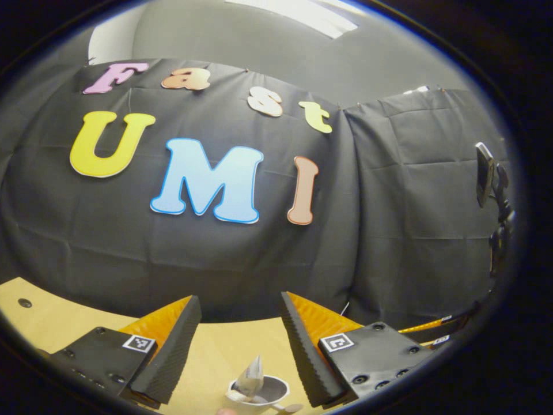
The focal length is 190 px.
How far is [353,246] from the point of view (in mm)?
1025

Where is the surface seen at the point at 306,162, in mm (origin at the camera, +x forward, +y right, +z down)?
(937, 164, -270)

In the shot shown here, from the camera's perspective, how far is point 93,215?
0.403 m

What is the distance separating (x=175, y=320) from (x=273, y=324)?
1.899 feet

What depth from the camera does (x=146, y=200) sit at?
1.780 ft

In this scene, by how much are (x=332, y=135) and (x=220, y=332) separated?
133.5 cm

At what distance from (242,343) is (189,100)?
45.14 inches

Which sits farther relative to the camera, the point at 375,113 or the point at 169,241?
the point at 375,113

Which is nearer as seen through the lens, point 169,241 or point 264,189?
point 169,241

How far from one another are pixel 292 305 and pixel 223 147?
76.7cm

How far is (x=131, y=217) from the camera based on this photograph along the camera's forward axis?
49.9 cm

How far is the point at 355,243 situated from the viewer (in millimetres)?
1038

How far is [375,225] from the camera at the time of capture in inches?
38.27

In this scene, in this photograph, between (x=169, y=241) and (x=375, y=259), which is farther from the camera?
(x=375, y=259)

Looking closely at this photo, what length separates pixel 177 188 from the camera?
24.29 inches

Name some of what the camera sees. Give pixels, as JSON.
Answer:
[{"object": "stand", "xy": [487, 173]}, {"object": "cup", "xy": [271, 395]}, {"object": "tube", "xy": [254, 373]}]

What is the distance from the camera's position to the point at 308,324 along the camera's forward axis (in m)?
0.092

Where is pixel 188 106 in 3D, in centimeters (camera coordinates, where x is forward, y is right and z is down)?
(68.2, -39.6, -56.8)
